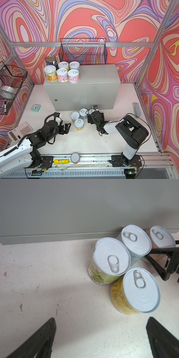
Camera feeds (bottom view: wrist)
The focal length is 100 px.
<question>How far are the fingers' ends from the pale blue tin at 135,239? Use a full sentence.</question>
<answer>The separation between the fingertips and the pale blue tin at 135,239 measures 0.181 meters.</answer>
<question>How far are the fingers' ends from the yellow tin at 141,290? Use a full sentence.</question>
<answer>The separation between the fingertips and the yellow tin at 141,290 measures 0.108 meters.</answer>
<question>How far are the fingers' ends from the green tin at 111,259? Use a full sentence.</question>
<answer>The separation between the fingertips and the green tin at 111,259 measures 0.110 meters.</answer>
